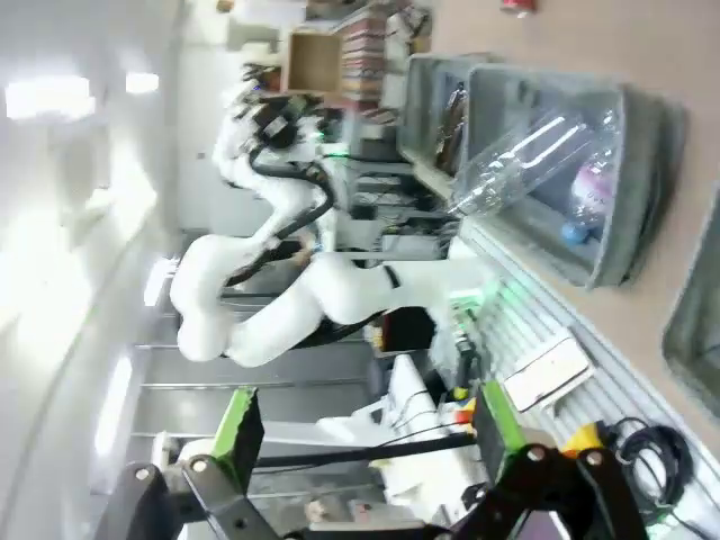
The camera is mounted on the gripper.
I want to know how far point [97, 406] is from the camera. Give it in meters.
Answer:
Point [97, 406] sits about 2.522 meters away.
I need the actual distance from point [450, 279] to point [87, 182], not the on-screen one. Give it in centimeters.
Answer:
I'd say 294.6 centimeters.
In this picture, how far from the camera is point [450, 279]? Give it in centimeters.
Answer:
The camera is 92.7 centimeters from point [450, 279].
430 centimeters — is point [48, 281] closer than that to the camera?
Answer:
yes
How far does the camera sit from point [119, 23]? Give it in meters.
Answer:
Roughly 2.705 meters.
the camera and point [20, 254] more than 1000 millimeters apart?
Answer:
yes
